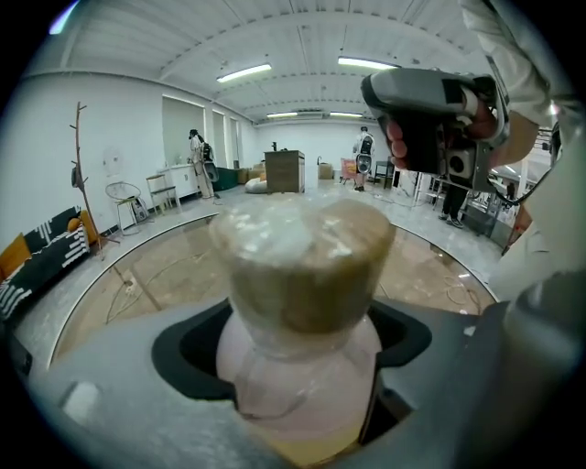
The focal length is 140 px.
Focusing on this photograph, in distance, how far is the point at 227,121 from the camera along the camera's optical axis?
3817mm

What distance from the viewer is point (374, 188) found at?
3.847m

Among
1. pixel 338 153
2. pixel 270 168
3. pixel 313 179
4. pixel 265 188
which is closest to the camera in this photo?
pixel 270 168

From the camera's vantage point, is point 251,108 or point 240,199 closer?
point 240,199

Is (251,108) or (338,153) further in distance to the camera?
(338,153)

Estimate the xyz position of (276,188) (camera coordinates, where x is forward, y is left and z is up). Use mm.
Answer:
(2002, 269, 671)

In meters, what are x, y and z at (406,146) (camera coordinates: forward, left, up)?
(0.105, -0.116, 0.090)

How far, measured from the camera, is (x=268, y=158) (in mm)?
1792

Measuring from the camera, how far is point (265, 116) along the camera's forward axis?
491.1cm

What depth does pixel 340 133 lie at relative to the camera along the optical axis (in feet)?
16.749

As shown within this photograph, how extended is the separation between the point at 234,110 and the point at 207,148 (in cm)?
302.7

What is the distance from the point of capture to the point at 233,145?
4506 mm

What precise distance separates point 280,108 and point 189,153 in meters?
3.759

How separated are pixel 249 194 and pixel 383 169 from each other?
19.276ft

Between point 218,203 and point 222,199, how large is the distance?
0.375m

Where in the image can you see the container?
(302, 294)

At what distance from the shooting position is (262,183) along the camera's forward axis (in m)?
3.041

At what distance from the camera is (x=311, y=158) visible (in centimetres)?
578.2
